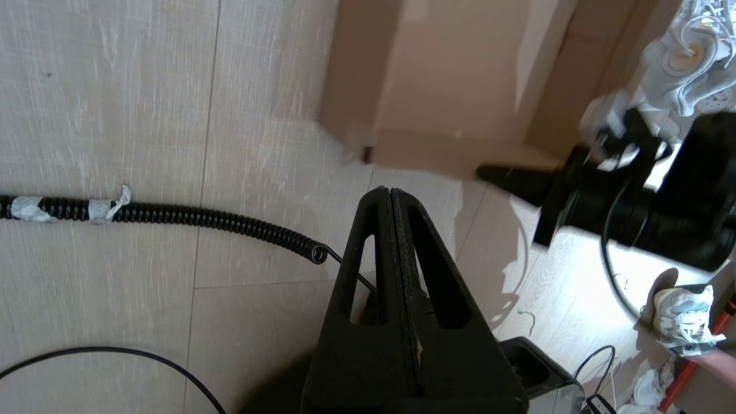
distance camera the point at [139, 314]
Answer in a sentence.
That's 482 mm.
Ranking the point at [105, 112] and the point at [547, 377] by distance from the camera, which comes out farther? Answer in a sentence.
The more distant is the point at [547, 377].
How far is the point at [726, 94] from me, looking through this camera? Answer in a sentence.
The depth is 582 mm.
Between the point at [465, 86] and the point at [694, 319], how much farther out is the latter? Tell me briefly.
513 mm.
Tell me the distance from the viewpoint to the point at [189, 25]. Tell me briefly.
373 mm or so.
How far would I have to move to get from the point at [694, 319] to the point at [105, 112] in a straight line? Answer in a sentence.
They're about 1300 mm apart.
